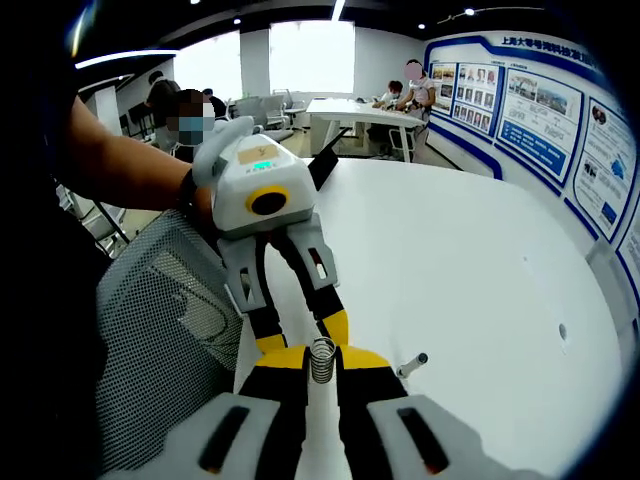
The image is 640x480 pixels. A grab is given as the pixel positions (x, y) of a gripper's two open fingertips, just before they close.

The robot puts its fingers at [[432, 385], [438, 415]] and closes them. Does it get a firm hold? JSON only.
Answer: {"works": false, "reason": "misses"}

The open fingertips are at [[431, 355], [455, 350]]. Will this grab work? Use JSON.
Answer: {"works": false, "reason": "misses"}

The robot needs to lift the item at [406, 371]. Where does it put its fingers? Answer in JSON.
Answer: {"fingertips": [[403, 354], [419, 378]]}

